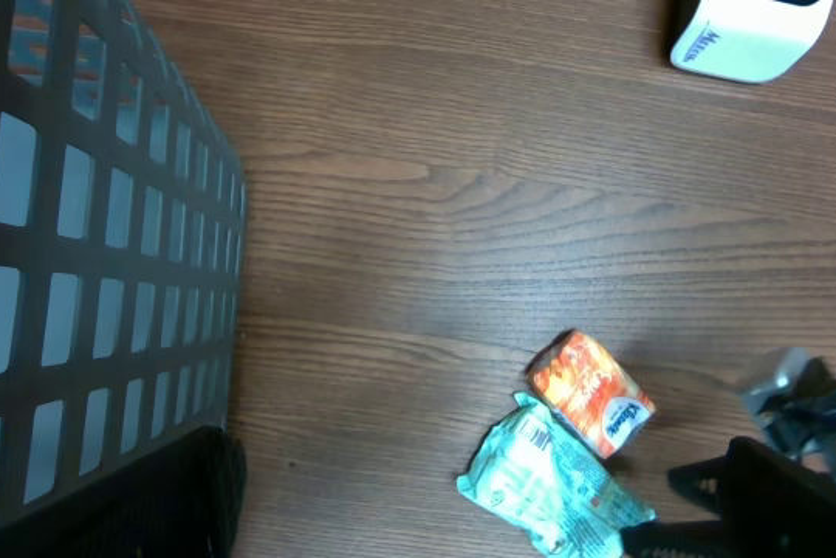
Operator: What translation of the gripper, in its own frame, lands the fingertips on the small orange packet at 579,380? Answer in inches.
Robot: right: 2.7 inches, then down: 5.4 inches, then forward: 8.0 inches
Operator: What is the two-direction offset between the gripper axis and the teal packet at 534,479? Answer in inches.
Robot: right: 1.5 inches, then down: 7.7 inches
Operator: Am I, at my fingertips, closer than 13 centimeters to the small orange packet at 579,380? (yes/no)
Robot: no
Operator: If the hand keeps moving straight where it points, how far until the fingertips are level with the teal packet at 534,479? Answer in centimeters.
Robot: 17.3 centimeters
